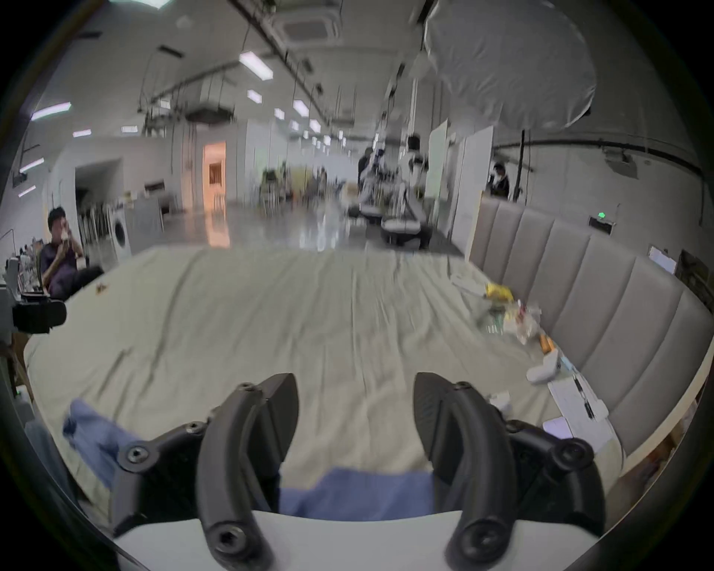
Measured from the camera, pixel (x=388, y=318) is 55.4 cm away.
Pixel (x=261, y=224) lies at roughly 421.3 cm from the camera.
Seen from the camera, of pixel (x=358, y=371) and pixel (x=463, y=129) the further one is pixel (x=463, y=129).
